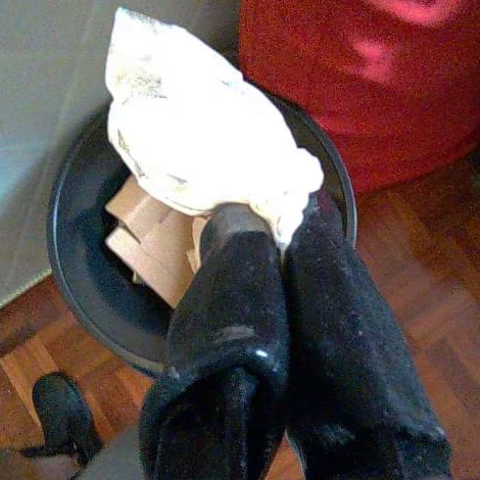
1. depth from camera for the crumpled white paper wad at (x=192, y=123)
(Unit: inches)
3.7 in
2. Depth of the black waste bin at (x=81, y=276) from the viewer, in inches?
16.9 in
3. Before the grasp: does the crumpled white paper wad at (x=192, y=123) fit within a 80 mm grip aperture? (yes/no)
yes
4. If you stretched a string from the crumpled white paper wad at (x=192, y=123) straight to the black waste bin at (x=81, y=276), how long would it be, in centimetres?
38.4 cm
